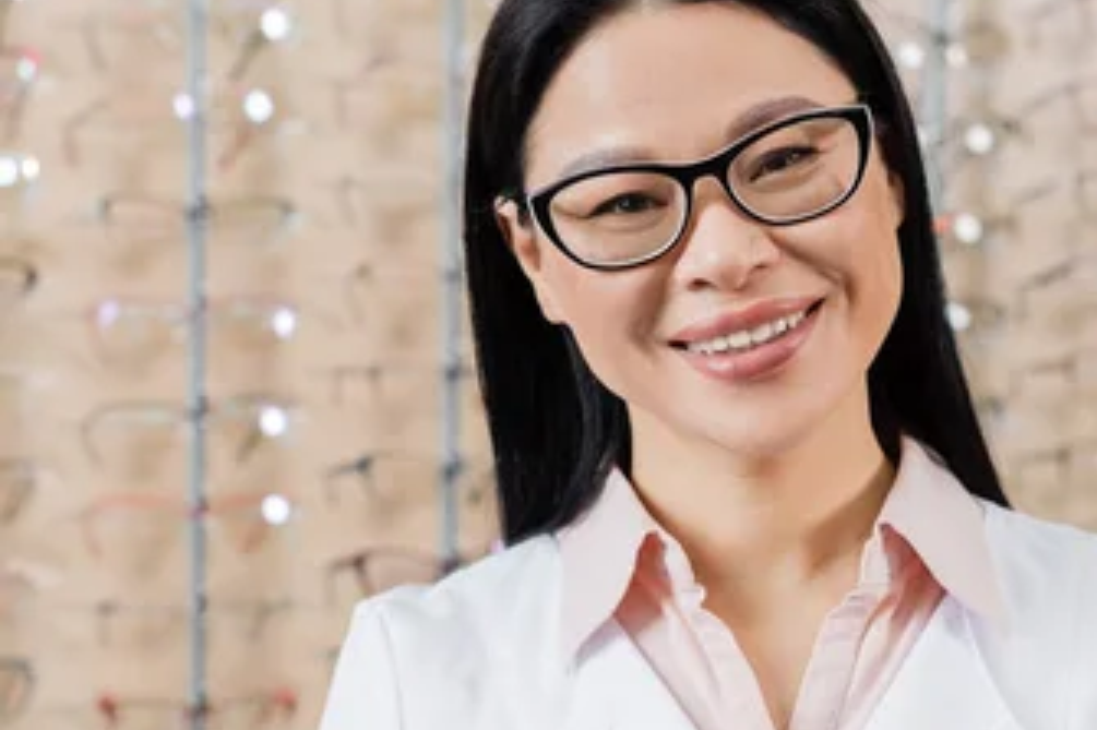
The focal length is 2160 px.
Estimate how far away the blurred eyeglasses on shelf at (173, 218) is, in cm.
215.6
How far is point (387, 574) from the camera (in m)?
2.232
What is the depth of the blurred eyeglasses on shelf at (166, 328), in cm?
216.2
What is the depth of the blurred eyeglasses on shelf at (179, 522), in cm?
217.4
